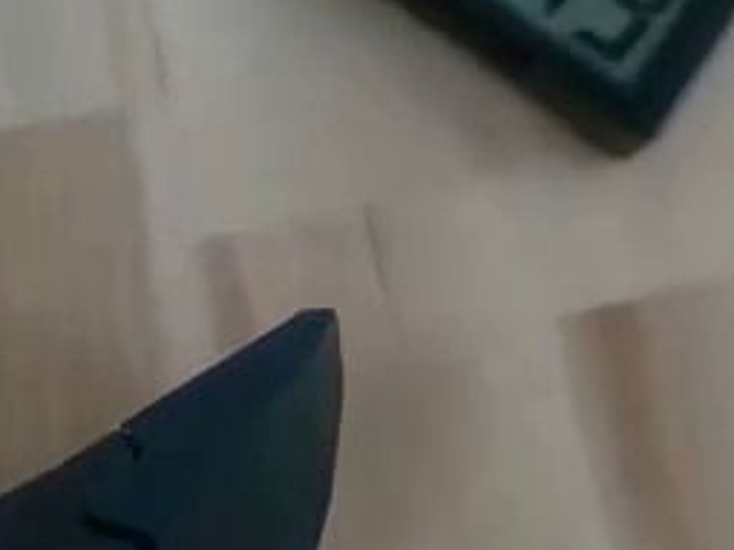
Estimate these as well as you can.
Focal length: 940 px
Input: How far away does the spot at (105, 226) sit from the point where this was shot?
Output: The camera is 134mm from the spot at (105, 226).
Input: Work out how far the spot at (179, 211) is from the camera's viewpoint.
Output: The spot at (179, 211) sits about 134mm away.
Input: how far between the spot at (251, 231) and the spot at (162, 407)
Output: About 54mm.
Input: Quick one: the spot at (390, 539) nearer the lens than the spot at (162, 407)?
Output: no
